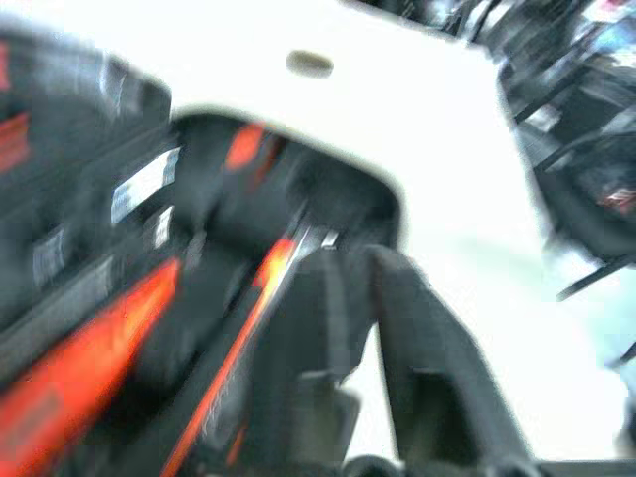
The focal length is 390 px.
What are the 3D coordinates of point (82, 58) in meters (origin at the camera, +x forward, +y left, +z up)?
(0.226, 0.137, 0.107)

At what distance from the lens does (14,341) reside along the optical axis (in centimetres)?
12.2

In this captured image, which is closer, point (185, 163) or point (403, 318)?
point (403, 318)

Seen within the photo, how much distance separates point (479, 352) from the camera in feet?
0.22

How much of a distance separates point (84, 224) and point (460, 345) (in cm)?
15.2

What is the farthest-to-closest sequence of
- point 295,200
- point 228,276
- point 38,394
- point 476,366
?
point 295,200 → point 228,276 → point 38,394 → point 476,366

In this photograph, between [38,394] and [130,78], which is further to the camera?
[130,78]

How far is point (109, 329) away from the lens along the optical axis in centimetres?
13.1

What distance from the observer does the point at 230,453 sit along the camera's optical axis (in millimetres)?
108

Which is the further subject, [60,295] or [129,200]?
[129,200]

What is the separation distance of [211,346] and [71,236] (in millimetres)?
73

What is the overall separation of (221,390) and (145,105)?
16.6 cm

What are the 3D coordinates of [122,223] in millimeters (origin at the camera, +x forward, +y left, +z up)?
(166, 83, 8)

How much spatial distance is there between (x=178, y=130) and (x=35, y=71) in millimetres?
81

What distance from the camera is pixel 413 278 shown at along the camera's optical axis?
7.9 centimetres

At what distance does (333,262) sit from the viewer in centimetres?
8.4

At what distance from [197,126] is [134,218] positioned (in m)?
0.08

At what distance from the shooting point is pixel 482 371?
0.06 meters

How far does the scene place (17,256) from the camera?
13.8 cm

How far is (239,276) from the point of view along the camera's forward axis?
16.3cm

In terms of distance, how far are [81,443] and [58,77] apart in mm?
191

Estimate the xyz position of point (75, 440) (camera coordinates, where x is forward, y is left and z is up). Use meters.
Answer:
(0.114, 0.071, -0.059)

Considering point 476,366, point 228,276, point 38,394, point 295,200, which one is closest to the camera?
point 476,366
